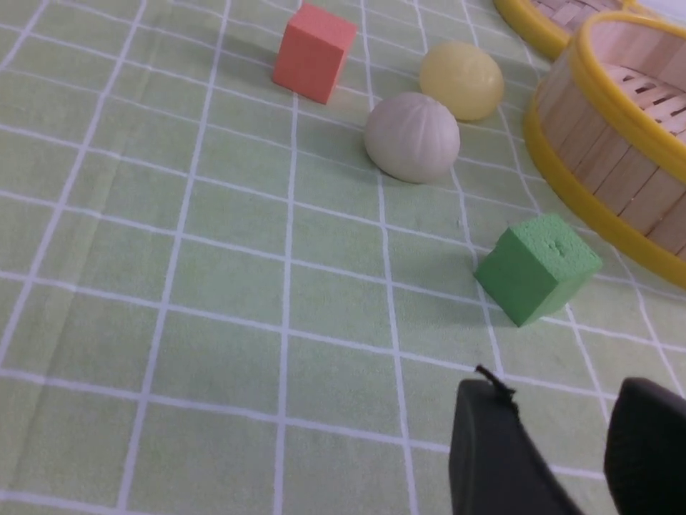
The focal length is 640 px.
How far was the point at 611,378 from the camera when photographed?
0.299 meters

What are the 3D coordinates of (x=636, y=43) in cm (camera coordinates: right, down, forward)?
(21.4, -15.6, 48.9)

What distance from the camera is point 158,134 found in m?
0.309

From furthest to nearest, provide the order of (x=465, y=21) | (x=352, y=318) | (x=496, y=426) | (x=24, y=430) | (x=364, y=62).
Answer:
(x=465, y=21), (x=364, y=62), (x=352, y=318), (x=24, y=430), (x=496, y=426)

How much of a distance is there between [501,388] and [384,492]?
125 mm

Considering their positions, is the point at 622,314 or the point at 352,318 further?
the point at 622,314

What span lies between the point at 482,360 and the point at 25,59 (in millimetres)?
260

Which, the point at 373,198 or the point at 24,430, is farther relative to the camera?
the point at 373,198

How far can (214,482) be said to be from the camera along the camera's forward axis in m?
0.202

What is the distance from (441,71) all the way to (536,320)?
170 mm

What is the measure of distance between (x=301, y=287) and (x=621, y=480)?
0.172m

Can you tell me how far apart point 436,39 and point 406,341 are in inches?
11.85

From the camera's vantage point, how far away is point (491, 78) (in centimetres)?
40.0

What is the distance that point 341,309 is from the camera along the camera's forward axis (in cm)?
27.2

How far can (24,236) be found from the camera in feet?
0.792

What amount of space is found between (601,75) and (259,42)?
7.87 inches

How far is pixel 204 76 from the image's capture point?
355 millimetres

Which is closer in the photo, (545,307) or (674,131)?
(545,307)

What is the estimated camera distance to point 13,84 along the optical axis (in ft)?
0.975

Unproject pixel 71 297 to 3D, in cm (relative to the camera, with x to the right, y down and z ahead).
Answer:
(-9.9, 1.4, 23.0)

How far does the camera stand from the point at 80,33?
1.123ft

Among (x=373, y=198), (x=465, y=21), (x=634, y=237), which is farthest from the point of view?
(x=465, y=21)

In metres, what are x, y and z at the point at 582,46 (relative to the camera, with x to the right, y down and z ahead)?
(0.141, -0.124, 0.392)
